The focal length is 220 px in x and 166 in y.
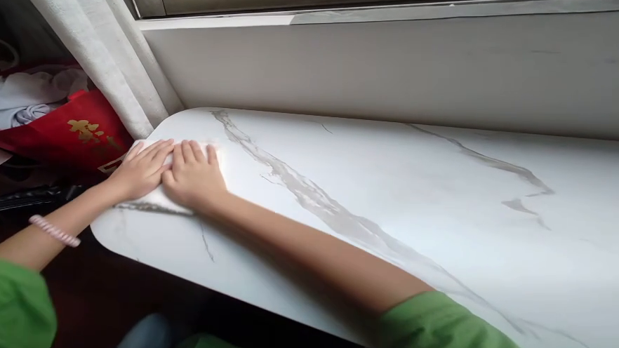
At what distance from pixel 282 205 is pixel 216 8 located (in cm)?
46.8

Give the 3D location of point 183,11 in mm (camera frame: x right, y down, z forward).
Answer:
(-207, -410, 340)

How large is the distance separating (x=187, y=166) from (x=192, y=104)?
262 millimetres

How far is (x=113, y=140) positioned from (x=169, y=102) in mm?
165

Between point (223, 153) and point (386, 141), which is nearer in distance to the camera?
point (223, 153)

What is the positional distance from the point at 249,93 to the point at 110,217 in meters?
0.372

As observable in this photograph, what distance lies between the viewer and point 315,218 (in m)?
0.332

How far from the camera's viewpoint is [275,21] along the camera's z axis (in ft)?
1.028

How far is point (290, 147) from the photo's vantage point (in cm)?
40.5

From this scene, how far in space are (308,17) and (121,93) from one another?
1.047 ft

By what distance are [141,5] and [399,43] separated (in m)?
0.469

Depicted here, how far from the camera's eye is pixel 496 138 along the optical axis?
0.512 metres

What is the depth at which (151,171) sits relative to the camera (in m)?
0.268

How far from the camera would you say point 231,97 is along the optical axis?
0.411 metres

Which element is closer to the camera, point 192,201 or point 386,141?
point 192,201

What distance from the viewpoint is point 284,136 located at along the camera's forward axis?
418 millimetres

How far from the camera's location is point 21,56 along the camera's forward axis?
0.220m

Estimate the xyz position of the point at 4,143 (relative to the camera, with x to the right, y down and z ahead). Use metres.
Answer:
(-0.455, -0.056, 0.186)

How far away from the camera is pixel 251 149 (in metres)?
0.385

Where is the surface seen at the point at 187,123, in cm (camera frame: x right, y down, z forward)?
(-22.2, -13.1, 39.5)

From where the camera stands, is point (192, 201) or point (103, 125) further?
point (103, 125)
